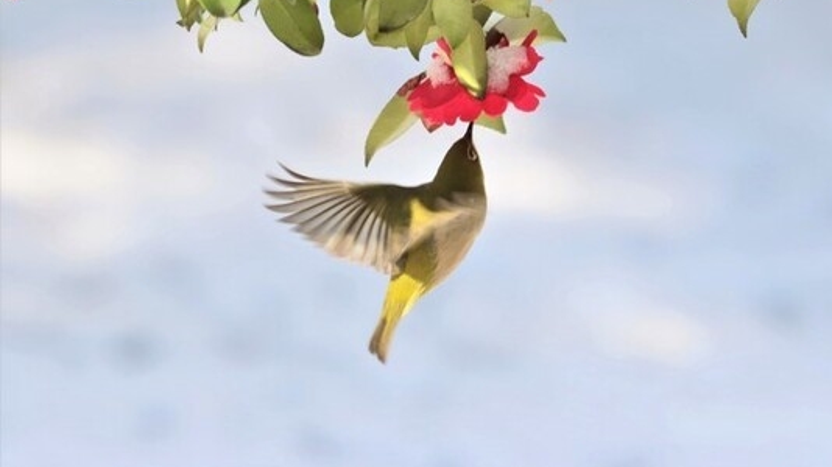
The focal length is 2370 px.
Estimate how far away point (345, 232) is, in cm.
118.5
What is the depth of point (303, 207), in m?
1.17
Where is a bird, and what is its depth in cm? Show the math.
Position in the image: (391, 226)
Opposite edges: (282, 220), (482, 223)
Size in the image = √((482 − 282)² + (223 − 220)²) = 200 px
True size ≈ 10.2 cm
Depth = focal length × true size / size in the image = 2370 × 10.2 / 200 = 120.9 cm
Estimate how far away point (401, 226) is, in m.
1.21
